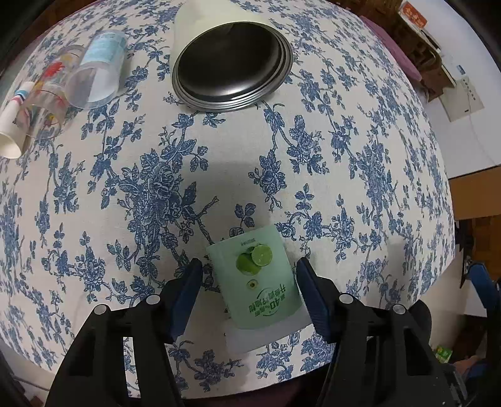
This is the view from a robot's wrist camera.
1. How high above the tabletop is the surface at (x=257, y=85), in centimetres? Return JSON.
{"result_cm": 1.8}
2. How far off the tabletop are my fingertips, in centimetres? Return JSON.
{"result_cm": 1.7}
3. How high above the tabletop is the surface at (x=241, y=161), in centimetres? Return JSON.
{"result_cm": 0.0}
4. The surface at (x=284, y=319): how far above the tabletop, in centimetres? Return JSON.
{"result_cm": 4.9}
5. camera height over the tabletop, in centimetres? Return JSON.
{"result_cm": 14.7}
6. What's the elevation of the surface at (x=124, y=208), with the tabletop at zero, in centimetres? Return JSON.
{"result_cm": 0.0}
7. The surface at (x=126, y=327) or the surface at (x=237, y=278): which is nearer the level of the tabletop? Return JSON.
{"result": "surface at (x=237, y=278)"}
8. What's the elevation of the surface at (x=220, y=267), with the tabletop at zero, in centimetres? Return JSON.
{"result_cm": 4.3}
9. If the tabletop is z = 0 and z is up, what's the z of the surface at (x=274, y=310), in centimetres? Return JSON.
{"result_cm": 5.1}
